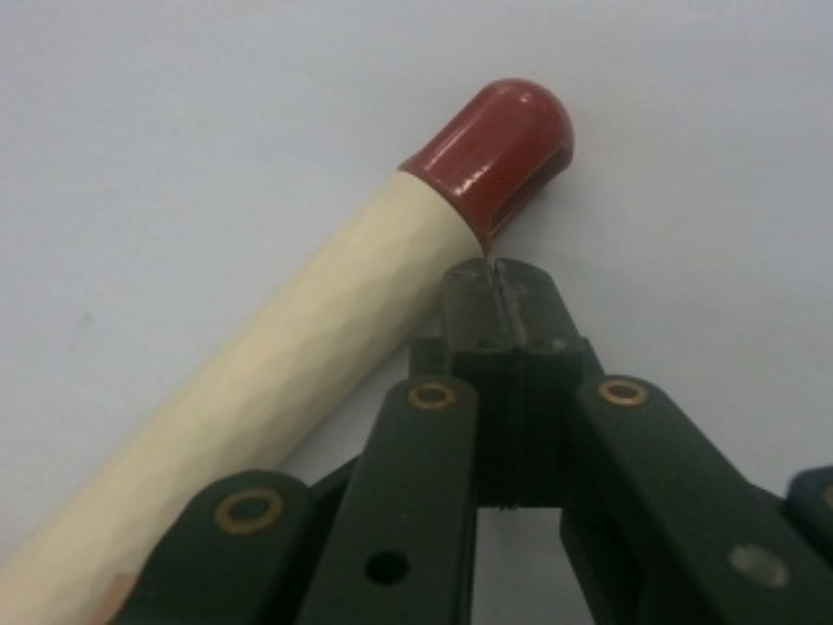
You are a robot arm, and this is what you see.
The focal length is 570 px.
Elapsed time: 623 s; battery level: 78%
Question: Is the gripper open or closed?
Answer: The gripper is closed.

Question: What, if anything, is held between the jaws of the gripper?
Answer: Nothing

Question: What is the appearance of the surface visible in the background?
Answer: A plain, pale grey-white surface

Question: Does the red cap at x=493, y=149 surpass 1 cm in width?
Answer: yes

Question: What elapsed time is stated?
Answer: 623 s

